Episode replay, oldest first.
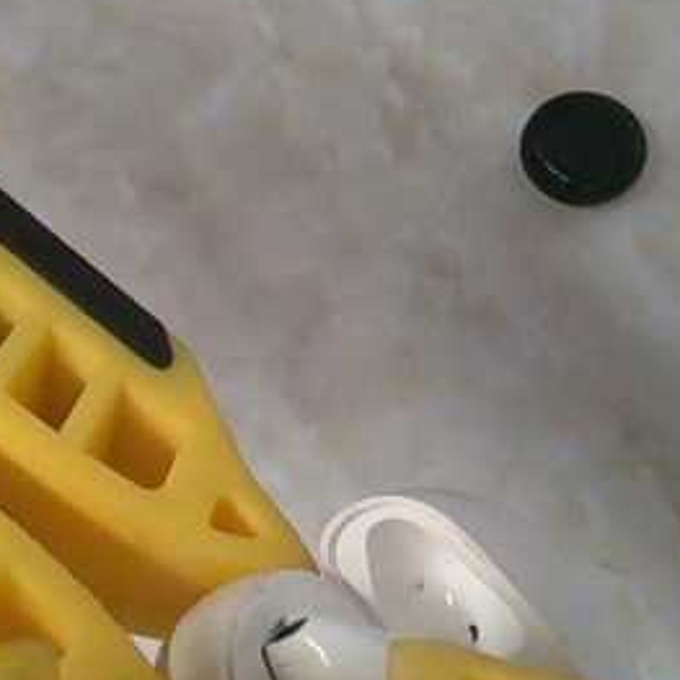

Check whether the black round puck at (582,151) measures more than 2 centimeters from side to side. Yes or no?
Yes.
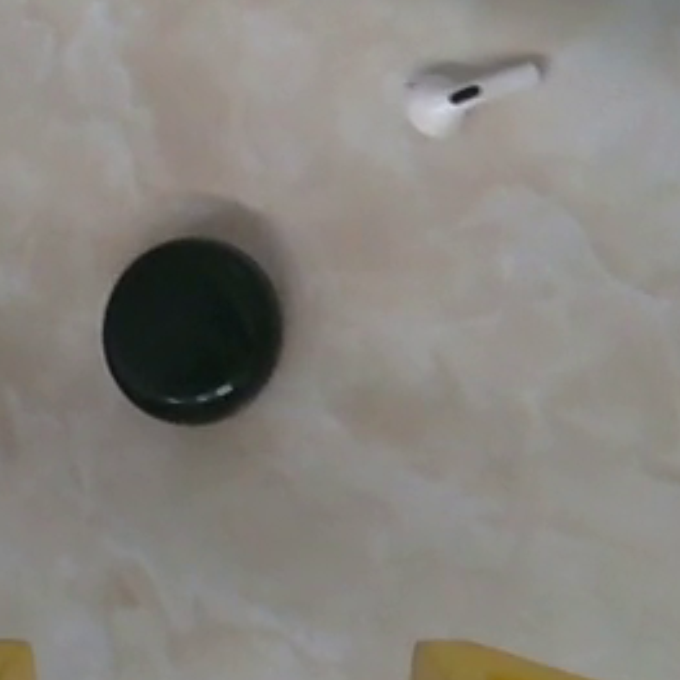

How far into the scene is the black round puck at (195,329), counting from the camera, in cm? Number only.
26.1
